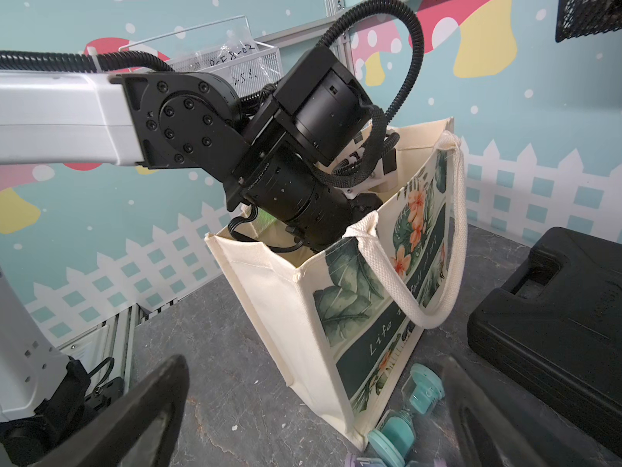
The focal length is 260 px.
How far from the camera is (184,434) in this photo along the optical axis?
15.10 inches

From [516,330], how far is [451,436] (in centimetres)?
13.5

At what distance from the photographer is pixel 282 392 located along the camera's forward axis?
1.282 feet

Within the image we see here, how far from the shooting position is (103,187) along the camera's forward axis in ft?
1.817

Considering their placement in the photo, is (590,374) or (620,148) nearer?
(590,374)

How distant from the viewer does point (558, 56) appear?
357 millimetres

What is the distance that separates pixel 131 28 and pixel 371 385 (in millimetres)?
692

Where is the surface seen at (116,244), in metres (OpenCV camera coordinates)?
(-0.442, 0.023, 0.602)

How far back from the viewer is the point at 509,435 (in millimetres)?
65

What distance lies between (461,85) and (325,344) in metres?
0.520

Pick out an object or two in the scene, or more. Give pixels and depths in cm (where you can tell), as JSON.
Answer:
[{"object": "black hard case", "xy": [594, 324], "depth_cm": 28.2}, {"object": "canvas bag", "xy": [273, 324]}, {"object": "grey bench", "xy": [212, 344], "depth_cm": 50.1}]

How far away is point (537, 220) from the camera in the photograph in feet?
1.563

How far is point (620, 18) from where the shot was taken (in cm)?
19.0

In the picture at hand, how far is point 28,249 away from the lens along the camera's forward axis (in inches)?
20.93

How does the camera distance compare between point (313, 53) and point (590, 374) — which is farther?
point (590, 374)

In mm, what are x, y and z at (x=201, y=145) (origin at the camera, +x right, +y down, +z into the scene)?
(-78, -58, 185)

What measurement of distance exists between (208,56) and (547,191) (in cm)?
67.9

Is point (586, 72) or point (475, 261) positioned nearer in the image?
point (586, 72)
